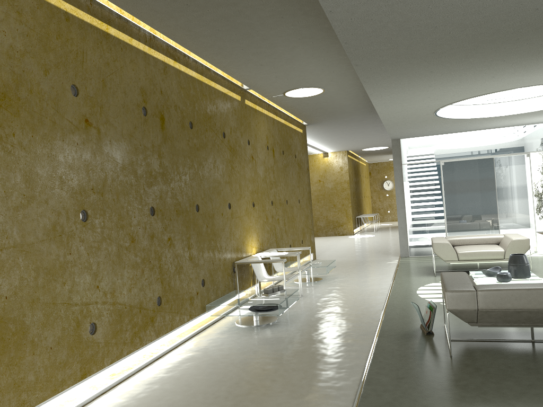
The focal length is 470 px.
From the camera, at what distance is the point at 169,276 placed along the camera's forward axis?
4.91 metres

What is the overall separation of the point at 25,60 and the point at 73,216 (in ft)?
3.84

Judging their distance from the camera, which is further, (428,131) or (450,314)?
(428,131)

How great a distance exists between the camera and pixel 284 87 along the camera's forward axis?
7.62 m

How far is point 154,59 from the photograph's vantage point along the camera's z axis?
4.94 m

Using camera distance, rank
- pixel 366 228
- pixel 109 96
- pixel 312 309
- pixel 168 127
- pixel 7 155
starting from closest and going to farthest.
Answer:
1. pixel 7 155
2. pixel 109 96
3. pixel 168 127
4. pixel 312 309
5. pixel 366 228

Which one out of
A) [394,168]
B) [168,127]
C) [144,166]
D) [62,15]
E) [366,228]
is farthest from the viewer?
[366,228]

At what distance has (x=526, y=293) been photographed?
3834 mm

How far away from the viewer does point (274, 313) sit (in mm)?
5354

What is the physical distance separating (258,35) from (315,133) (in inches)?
315

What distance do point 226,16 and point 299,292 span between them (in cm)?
410

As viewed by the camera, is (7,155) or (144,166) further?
(144,166)

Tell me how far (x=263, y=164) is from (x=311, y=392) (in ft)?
17.0

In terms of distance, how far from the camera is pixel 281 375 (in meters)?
3.90

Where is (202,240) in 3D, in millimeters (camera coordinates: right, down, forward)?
(-835, 448, 5715)

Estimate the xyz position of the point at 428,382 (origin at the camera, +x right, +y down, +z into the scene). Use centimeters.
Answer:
(118, 135, 354)

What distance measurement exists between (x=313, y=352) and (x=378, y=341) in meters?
0.69

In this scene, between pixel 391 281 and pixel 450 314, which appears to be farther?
pixel 391 281

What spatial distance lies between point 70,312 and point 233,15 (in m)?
3.08

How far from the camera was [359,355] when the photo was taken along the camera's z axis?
4247 mm

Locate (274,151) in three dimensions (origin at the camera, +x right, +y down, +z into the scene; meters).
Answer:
(0.07, -0.99, 8.91)

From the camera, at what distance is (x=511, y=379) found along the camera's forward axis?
348 cm

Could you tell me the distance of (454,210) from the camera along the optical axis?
1037 cm
